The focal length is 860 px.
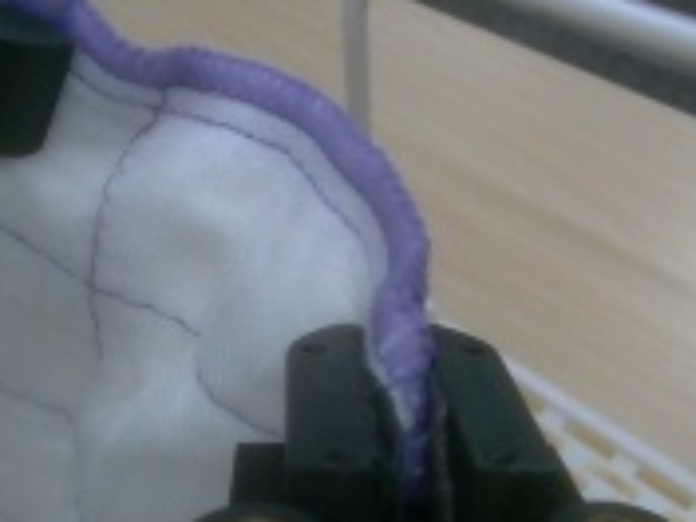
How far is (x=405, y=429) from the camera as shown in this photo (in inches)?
3.67

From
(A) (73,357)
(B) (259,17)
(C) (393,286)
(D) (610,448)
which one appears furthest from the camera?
(B) (259,17)

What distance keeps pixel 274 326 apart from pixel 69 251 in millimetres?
36

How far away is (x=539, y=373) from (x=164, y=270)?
0.27 meters

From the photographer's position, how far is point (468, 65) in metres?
0.54

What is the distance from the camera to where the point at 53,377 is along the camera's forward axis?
143mm

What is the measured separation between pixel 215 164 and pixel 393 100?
0.40 m

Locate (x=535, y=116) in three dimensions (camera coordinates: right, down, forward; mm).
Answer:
(104, -80, 496)

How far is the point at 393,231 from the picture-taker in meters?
0.11

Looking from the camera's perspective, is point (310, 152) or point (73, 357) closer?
point (310, 152)

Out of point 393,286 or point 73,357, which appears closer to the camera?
point 393,286

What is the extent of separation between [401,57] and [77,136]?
1.431 ft

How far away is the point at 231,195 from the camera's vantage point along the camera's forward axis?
0.12 meters

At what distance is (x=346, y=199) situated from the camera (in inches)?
4.50

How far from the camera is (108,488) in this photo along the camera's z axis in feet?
0.44

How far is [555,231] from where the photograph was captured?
16.89 inches

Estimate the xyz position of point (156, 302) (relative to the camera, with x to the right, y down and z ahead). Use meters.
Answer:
(-0.028, 0.006, 0.122)

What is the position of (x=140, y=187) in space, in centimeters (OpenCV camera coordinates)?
(-2.9, -1.0, 12.0)

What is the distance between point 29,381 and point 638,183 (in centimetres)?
37.4

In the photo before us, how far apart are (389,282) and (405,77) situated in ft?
1.43

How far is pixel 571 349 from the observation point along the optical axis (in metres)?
0.38

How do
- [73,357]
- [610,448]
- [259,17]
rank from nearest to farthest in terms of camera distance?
[73,357]
[610,448]
[259,17]

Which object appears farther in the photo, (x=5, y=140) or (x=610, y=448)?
(x=610, y=448)
